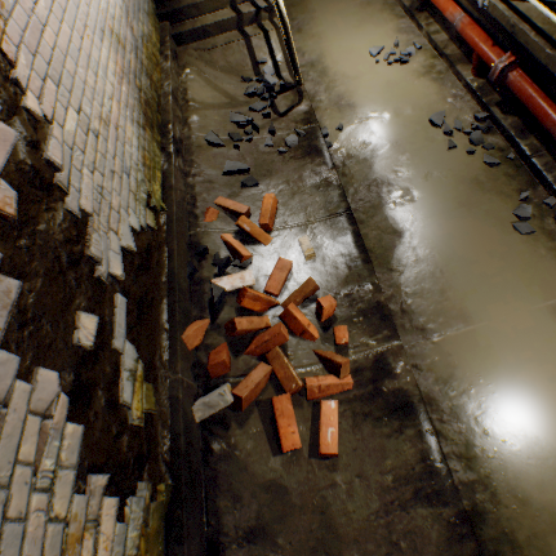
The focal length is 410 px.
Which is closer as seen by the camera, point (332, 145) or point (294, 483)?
point (294, 483)

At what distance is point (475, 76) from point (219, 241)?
10.5 ft

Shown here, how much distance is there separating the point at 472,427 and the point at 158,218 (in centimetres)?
263

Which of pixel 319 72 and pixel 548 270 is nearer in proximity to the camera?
pixel 548 270

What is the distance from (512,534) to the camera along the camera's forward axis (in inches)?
94.3

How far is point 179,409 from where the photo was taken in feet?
8.25

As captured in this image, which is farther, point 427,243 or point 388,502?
point 427,243

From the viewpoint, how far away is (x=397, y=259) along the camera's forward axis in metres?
3.37

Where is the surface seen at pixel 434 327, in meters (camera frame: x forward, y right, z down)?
(3.04, 1.17, 0.35)

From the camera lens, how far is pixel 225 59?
4803mm

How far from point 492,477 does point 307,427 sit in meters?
1.15

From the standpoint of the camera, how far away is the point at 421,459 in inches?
101

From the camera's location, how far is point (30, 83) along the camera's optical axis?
202 centimetres

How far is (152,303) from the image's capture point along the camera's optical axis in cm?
274

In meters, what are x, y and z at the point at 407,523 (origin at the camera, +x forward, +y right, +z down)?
(2.45, 0.74, 1.35)

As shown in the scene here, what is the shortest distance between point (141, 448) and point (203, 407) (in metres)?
0.49

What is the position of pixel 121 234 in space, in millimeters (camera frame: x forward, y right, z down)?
(2544, -911, -278)

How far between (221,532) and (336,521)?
24.9 inches

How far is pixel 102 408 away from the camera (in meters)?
1.99

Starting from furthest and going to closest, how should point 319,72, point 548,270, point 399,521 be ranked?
point 319,72 → point 548,270 → point 399,521

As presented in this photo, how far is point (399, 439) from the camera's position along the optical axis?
2650 mm

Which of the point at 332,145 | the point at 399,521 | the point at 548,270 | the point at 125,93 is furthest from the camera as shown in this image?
the point at 332,145

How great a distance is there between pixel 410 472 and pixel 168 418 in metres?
1.45
